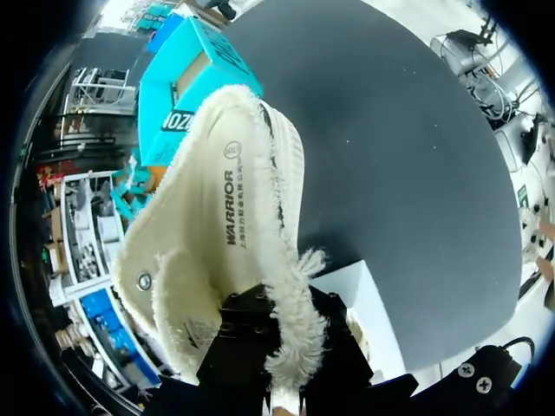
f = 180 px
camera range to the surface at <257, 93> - 0.309 m.
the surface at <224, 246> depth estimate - 0.126 m.
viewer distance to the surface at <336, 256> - 0.316 m.
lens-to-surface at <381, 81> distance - 0.224 m.
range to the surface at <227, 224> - 0.123 m.
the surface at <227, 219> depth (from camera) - 0.123 m.
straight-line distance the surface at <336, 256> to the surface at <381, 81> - 0.332 m.
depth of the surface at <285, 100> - 0.310 m.
